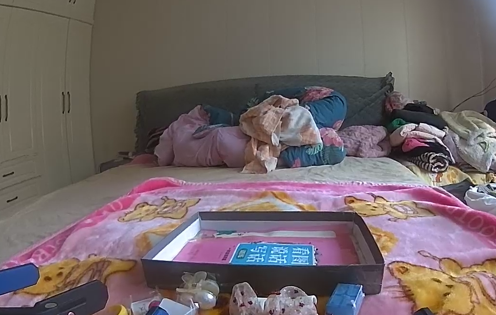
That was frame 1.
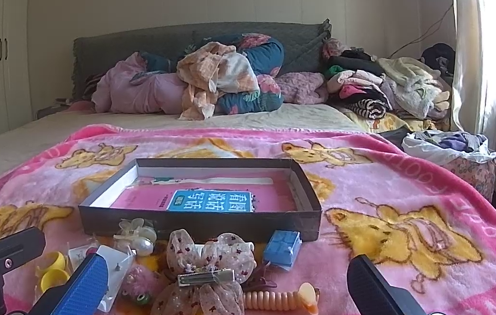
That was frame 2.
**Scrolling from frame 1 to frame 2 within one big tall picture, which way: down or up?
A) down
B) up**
A

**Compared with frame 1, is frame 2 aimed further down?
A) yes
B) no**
A

